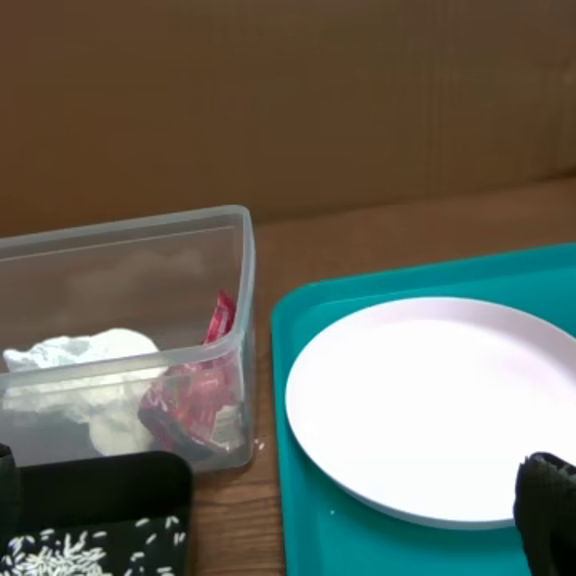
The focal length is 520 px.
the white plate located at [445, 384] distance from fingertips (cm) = 26
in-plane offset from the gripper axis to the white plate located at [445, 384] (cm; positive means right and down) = [11, 13]
